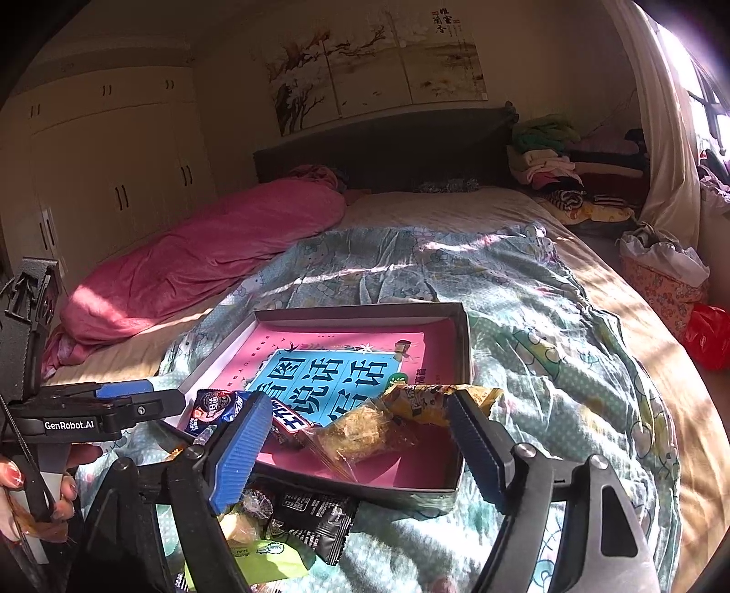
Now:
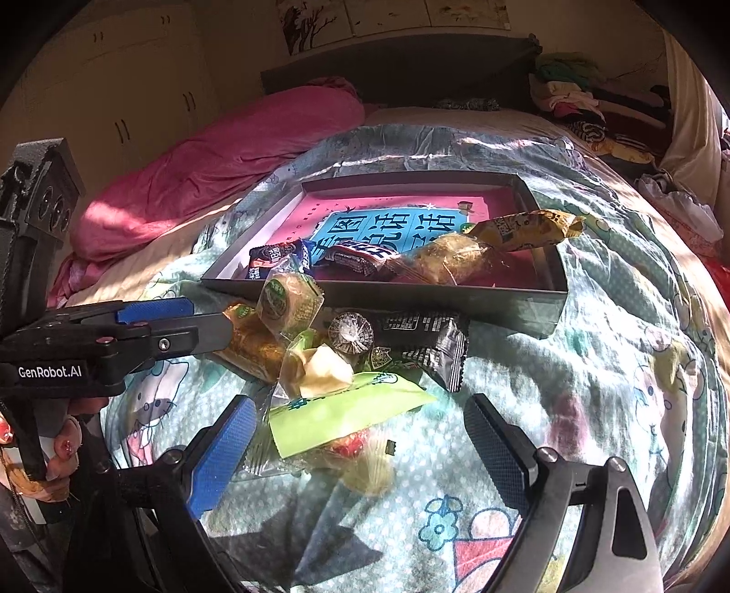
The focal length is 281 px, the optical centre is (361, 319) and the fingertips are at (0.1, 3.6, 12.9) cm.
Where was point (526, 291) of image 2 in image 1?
[407, 490]
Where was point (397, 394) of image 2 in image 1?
[278, 565]
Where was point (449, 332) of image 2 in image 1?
[332, 517]
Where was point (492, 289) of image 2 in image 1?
[373, 487]
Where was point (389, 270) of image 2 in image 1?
[299, 443]
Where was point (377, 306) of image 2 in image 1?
[283, 478]
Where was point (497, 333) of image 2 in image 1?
[384, 517]
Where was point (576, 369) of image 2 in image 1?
[456, 557]
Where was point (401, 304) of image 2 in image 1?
[301, 482]
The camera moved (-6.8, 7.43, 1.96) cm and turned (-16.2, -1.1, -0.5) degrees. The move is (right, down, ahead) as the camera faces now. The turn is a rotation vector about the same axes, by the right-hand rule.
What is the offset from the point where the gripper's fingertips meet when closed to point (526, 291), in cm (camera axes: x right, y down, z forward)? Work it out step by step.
In image 1: (407, 490)
Lens distortion: too large to triangulate
Depth: about 14.4 cm
Right of the camera: about 9.7 cm
Down from the camera: about -1.6 cm
Offset = (right, down, depth) - fingertips = (9.7, -1.6, 14.4) - (0.1, 3.6, 12.9) = (9.6, -5.2, 1.5) cm
If I closed now, would that point be between the fingertips? no
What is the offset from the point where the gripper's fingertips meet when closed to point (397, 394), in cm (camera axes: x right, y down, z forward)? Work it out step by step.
In image 1: (278, 565)
Lens distortion: too large to triangulate
Depth: about 13.1 cm
Right of the camera = (x - centre x) * depth / focal length = (397 - 361) * 13.1 / 281 = 1.7 cm
Down from the camera = (y - centre y) * depth / focal length = (394 - 319) * 13.1 / 281 = 3.5 cm
Offset = (right, down, depth) - fingertips = (1.7, 3.5, 13.1) - (0.1, 3.6, 12.9) = (1.6, -0.1, 0.2) cm
If I closed now, would that point be between the fingertips? yes
